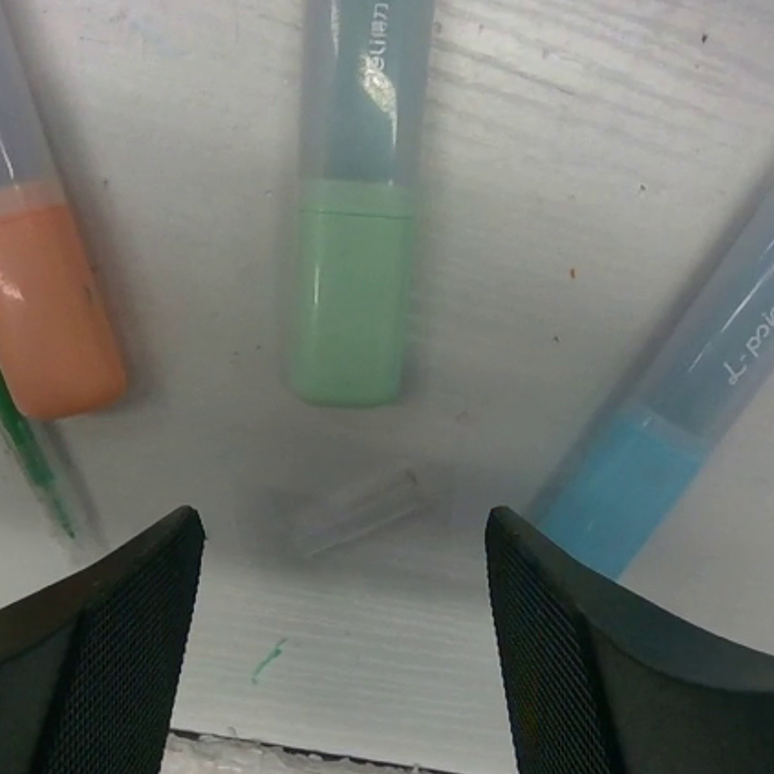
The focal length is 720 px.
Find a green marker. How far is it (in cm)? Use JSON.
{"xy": [368, 46], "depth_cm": 12.8}
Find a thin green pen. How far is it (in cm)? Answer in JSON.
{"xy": [26, 438], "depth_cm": 16.4}
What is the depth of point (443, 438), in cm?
17.2
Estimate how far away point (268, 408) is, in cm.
16.7
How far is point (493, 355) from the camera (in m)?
0.165
